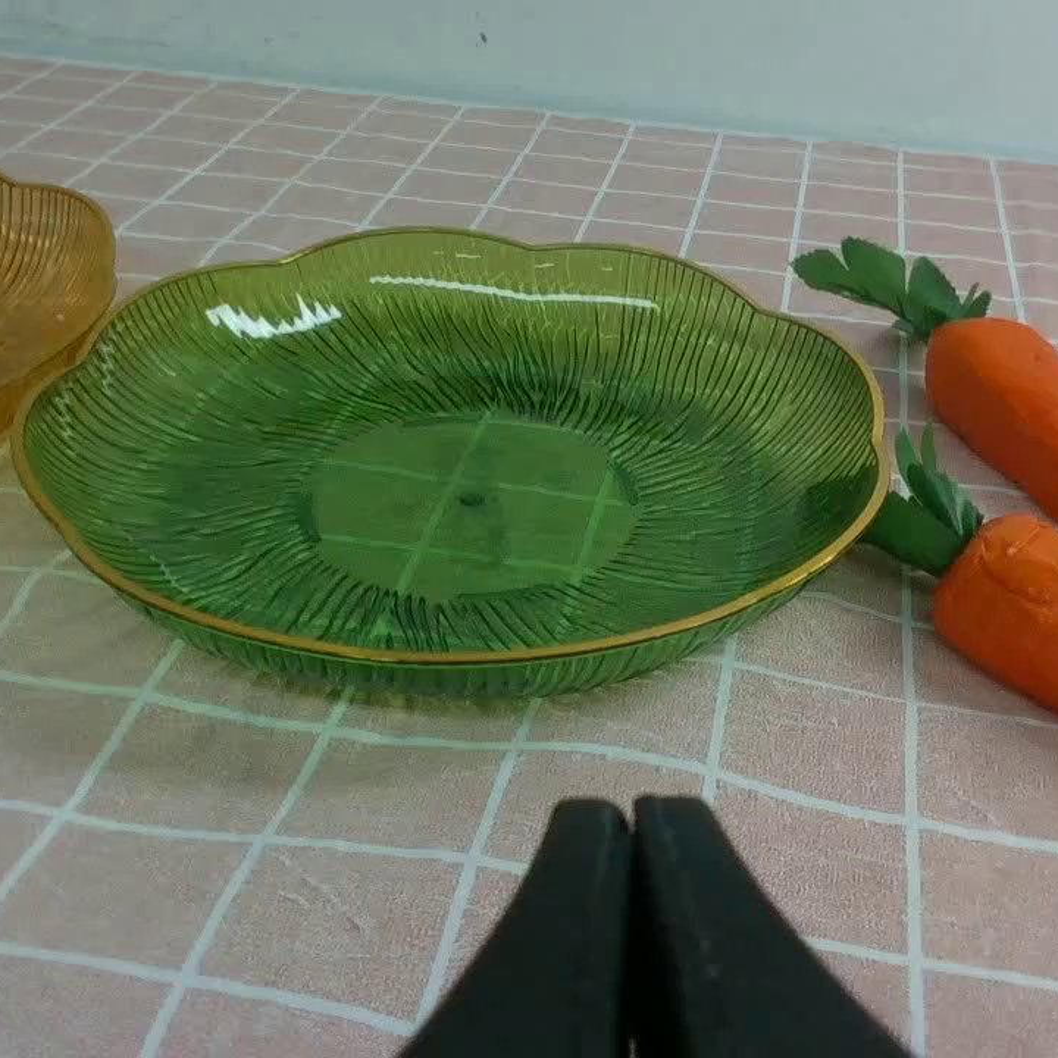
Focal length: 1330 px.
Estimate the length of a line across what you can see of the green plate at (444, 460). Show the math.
Actual size: about 23.6 cm
Opposite edges: (12, 441), (885, 485)
Size in pixels = sqrt((885 - 12)^2 + (485 - 441)^2) = 874 px
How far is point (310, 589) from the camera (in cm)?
37.7
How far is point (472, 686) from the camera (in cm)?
31.5
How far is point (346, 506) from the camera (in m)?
0.414
